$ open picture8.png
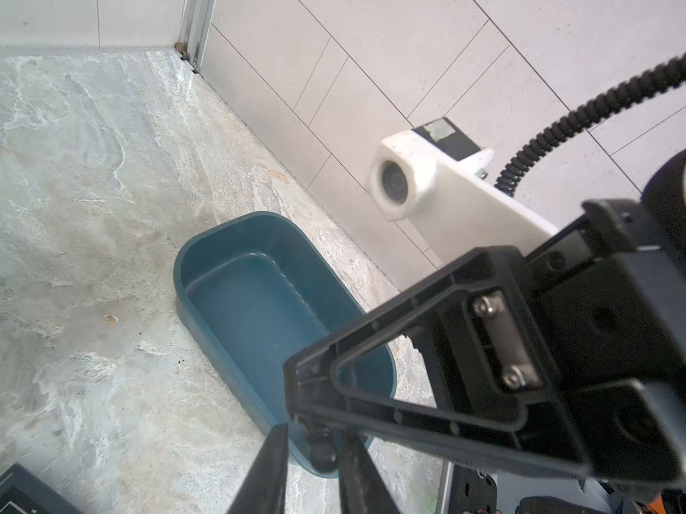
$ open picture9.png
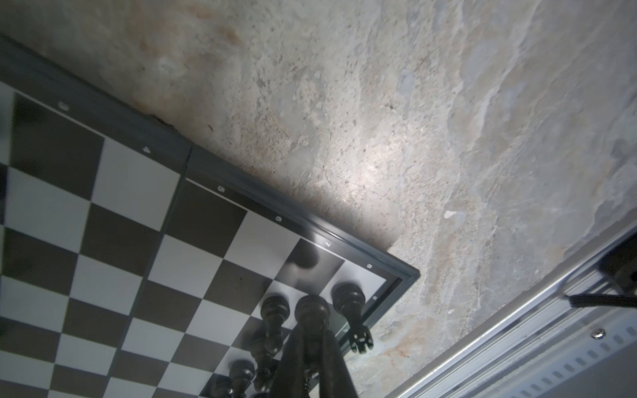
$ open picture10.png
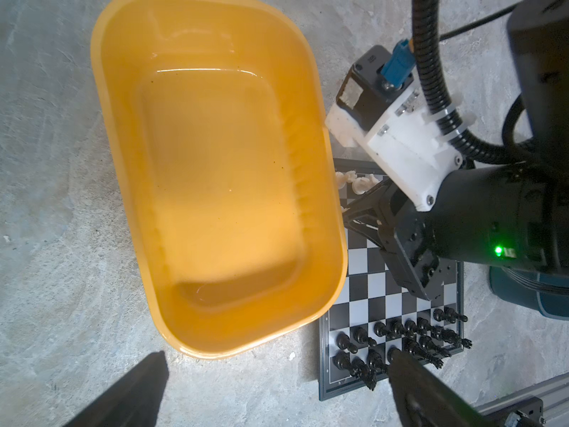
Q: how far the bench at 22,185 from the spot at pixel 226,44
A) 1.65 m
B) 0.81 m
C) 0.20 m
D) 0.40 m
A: C
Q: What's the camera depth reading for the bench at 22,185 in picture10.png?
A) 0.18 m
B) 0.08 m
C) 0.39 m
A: A
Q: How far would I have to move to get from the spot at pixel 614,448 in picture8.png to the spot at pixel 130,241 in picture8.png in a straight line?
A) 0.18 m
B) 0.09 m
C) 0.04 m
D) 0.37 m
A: D
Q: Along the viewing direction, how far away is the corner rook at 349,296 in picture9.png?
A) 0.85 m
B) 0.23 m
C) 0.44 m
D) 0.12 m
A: D
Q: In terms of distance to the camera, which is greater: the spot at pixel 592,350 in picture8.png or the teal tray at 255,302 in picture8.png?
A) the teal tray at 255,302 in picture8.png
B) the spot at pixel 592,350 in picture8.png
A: A
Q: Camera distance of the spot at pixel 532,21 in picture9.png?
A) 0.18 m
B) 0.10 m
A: B
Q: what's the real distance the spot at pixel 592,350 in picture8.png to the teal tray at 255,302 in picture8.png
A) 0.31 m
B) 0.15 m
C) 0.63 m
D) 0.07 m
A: A
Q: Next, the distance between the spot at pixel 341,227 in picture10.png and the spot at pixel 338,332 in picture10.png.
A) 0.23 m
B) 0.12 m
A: B
